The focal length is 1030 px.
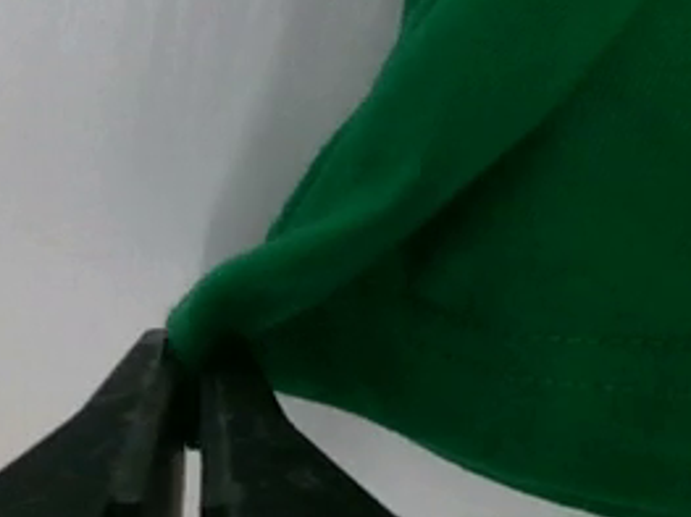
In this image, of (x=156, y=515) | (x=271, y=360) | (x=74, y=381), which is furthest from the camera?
(x=74, y=381)

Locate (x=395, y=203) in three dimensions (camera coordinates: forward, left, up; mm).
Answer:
(121, -6, 6)

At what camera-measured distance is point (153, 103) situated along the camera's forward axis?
148 mm

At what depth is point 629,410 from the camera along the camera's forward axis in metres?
0.13

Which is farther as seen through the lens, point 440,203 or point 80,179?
point 80,179

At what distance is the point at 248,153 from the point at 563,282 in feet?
0.16

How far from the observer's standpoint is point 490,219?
0.13 meters

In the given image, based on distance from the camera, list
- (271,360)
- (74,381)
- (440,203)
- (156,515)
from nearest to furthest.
(156,515) < (440,203) < (271,360) < (74,381)

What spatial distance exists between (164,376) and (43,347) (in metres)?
0.07

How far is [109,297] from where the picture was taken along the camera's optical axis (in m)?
0.17

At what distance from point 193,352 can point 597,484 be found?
55 mm

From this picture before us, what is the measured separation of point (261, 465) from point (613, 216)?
55 millimetres

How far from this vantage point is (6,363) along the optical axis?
0.18 metres

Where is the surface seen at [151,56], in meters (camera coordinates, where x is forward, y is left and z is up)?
(0.144, 0.028, 0.029)

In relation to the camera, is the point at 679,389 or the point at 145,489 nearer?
the point at 145,489

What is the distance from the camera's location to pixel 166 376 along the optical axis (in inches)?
4.69

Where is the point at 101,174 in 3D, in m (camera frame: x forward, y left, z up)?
(0.156, 0.038, 0.013)

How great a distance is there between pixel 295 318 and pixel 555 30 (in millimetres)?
53

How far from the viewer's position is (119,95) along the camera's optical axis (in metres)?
0.15

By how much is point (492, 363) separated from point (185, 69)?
0.192 feet

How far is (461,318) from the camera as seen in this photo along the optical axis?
136mm

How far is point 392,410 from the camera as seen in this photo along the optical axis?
145 mm
